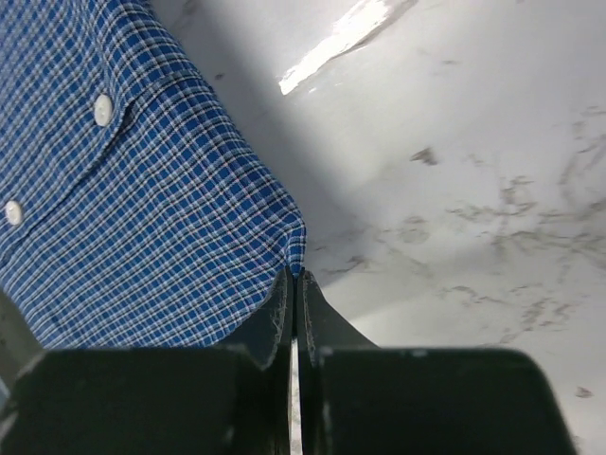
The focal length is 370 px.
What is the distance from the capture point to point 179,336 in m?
0.20

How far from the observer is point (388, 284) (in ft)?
0.57

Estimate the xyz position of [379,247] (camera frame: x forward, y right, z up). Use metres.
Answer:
(0.170, 0.036, -0.009)

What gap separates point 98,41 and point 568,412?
0.838ft

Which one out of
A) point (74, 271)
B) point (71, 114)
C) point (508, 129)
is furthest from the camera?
point (74, 271)

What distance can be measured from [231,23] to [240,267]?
4.35 inches

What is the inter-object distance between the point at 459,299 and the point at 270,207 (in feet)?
0.30

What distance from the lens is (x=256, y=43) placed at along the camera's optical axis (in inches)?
6.47

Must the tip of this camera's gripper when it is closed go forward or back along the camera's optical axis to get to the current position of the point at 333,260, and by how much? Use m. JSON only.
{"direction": "forward", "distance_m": 0.032}

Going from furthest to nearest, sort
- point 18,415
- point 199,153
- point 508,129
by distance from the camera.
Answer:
point 199,153
point 508,129
point 18,415

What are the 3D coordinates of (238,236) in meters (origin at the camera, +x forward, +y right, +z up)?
(0.164, -0.028, -0.004)

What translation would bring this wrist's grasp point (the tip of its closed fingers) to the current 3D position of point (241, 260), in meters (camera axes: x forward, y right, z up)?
(0.018, -0.025, 0.006)

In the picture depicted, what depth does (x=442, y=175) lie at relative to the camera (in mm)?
150

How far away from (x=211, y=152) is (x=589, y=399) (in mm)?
189

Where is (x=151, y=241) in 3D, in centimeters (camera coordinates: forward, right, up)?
(18.2, -7.3, -0.6)

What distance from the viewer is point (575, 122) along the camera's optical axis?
0.13m

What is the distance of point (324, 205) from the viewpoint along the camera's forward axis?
6.87 inches

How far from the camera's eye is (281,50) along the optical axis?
16.1cm

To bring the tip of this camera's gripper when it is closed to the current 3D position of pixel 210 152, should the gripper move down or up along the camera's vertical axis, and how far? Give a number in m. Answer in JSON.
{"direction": "up", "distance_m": 0.053}

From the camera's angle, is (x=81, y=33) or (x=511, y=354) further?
(x=81, y=33)

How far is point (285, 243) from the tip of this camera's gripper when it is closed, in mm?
18

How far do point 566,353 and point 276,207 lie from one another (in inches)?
5.28

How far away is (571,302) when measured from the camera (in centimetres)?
14.5

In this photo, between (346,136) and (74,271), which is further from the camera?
(74,271)

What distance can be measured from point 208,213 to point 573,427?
0.18 m

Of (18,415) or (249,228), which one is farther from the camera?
(249,228)

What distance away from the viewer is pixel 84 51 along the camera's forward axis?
16.5 centimetres
